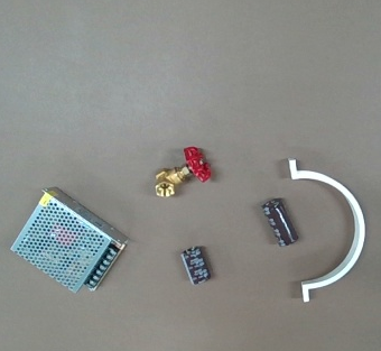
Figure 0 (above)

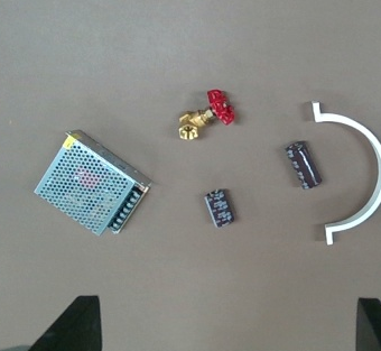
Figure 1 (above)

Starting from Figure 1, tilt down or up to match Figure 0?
up
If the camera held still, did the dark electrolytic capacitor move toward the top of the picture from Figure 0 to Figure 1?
yes
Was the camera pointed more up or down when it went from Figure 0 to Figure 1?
down
